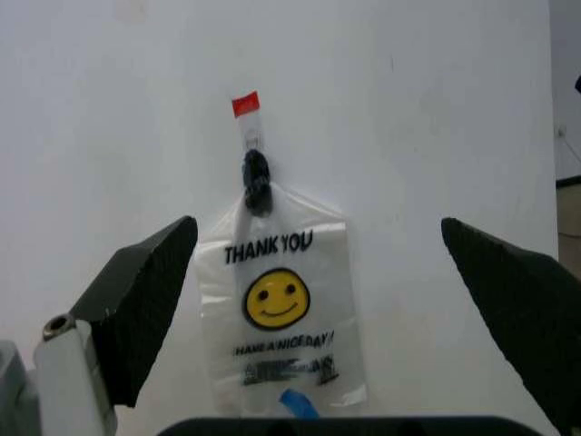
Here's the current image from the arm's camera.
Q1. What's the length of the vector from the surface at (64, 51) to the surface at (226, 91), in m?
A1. 0.337m or so.

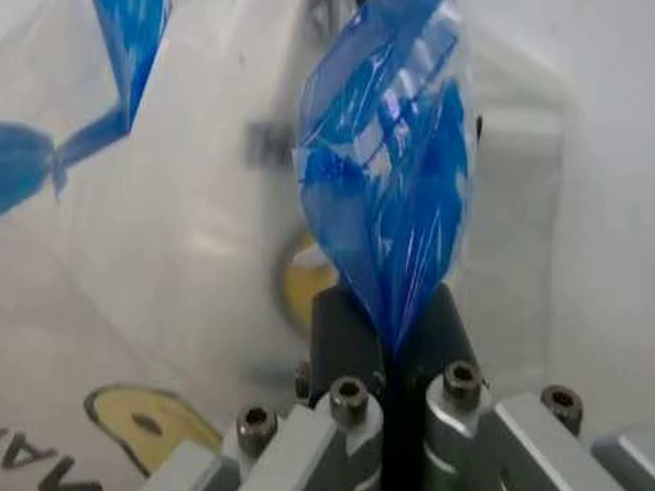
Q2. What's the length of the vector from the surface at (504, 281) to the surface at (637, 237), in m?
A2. 0.095m or so.

